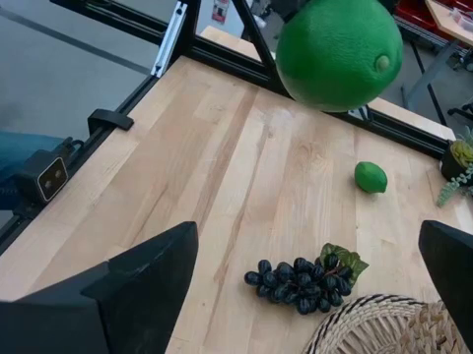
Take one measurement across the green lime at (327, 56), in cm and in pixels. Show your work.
True span ~ 6.4 cm
Endpoints: (276, 56), (401, 56)
Apparent span = 401 - 276 = 125 px
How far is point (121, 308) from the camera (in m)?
0.064
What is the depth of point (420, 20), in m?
3.490
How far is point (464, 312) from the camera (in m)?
0.085
